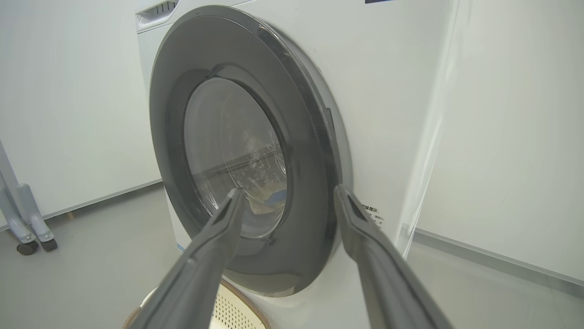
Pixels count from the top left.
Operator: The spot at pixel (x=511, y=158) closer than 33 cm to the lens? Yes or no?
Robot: No.
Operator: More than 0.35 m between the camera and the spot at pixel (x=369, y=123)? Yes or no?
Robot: No.
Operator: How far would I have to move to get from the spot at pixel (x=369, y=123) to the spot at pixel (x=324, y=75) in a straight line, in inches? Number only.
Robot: 2.9
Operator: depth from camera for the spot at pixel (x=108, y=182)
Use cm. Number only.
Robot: 111.9
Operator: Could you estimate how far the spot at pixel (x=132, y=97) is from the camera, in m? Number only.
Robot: 1.091
